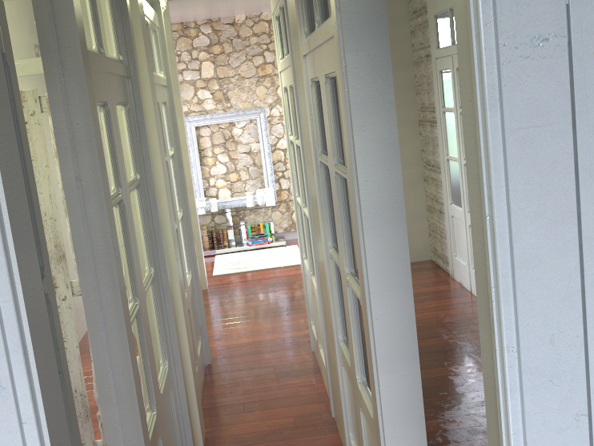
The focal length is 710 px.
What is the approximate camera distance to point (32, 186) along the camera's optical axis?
4.65 feet

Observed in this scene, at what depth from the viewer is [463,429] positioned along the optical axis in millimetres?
3952

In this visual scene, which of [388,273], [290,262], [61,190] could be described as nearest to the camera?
[388,273]

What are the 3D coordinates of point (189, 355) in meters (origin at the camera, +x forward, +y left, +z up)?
(3.94, 0.60, -0.74)

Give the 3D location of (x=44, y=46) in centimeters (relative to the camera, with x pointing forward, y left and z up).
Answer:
(204, 74, 52)

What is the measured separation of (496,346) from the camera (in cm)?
107

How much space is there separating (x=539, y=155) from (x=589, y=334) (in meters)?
0.28

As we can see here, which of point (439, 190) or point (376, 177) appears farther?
point (439, 190)

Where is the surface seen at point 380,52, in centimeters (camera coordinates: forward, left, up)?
(213, -25, 51)

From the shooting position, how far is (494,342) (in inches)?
42.3

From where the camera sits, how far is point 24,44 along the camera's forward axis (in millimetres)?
5656

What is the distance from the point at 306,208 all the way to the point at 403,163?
10.4 ft

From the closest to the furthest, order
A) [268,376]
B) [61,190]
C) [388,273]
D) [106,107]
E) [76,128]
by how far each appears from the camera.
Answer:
[76,128] < [388,273] < [106,107] < [61,190] < [268,376]

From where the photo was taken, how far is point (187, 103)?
9.17m

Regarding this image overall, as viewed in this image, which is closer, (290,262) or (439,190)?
(439,190)

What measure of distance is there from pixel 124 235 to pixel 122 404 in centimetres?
71

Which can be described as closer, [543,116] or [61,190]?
[543,116]

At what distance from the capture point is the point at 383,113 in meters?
2.16

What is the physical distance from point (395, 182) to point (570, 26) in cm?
124

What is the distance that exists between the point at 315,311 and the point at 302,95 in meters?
1.64

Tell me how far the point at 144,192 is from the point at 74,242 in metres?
1.13

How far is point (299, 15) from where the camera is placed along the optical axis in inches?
127

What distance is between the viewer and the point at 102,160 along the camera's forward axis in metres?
2.16
